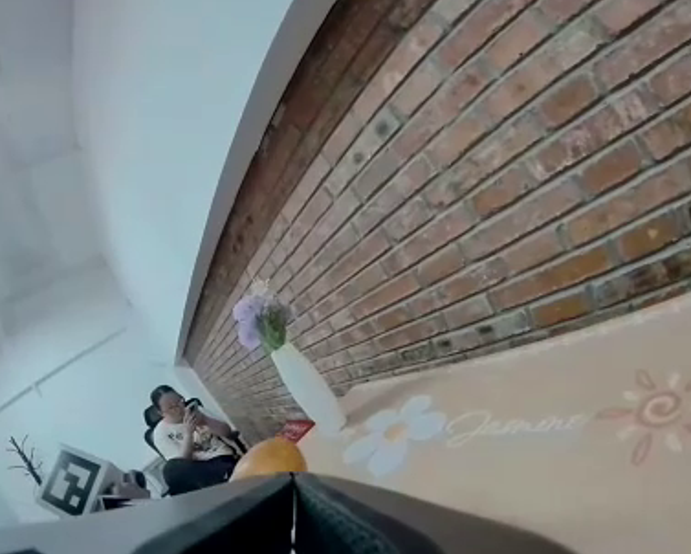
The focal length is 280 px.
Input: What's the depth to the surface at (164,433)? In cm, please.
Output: 135.2 cm.
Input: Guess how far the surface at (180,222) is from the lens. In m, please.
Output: 0.980 m.
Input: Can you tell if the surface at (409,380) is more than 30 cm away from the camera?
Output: Yep.
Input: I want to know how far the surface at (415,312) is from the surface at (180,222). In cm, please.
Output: 91.6 cm.
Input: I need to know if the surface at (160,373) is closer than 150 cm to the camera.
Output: Nope.
